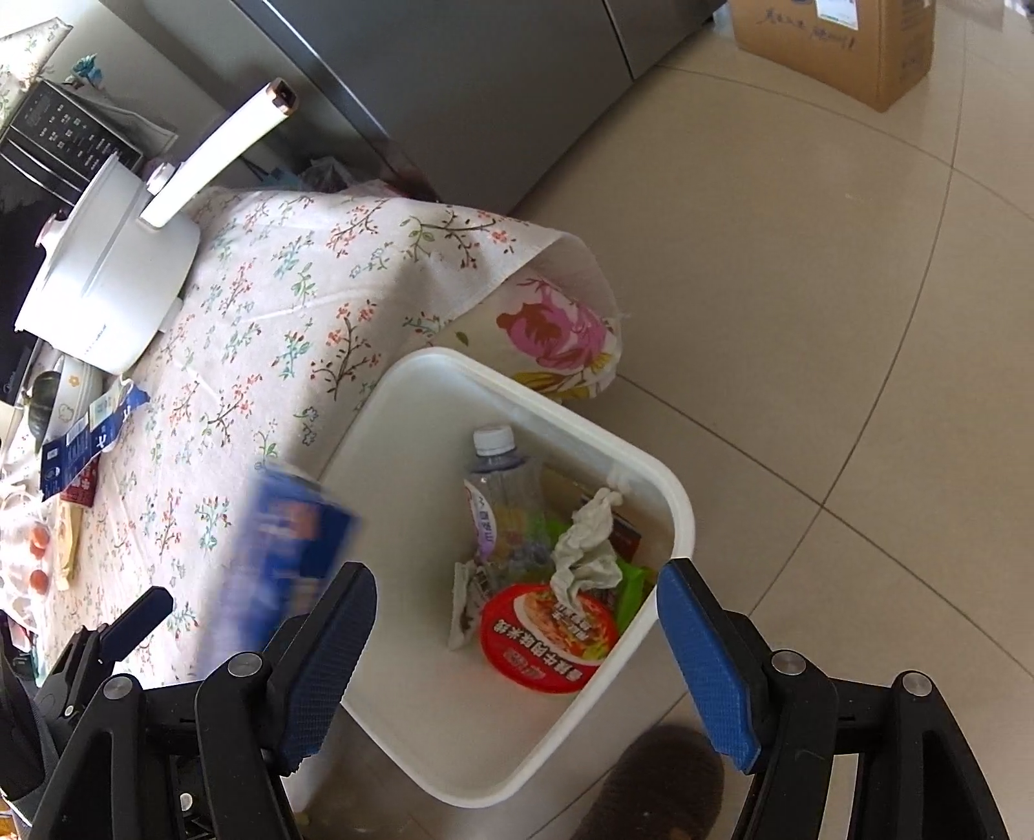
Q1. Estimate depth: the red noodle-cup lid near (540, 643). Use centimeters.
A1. 36 cm

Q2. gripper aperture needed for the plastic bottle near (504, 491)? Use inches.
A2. 2 in

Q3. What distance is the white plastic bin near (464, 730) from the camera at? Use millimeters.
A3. 274 mm

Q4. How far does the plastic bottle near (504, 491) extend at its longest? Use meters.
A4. 0.13 m

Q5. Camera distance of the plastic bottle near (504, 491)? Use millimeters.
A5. 357 mm

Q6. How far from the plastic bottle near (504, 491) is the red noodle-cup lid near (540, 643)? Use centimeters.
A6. 13 cm

